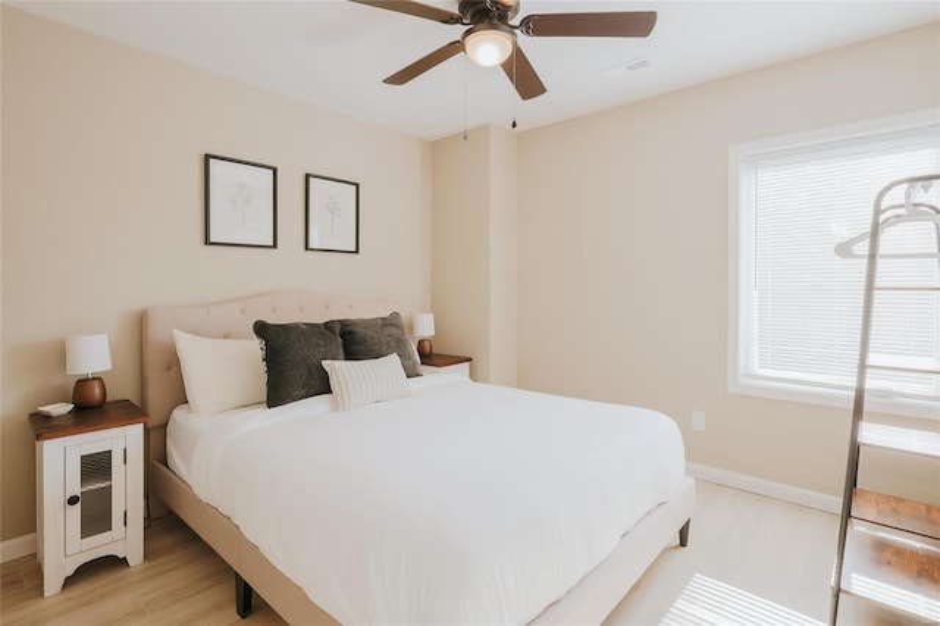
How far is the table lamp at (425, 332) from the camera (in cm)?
403.5
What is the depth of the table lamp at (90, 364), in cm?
230.9
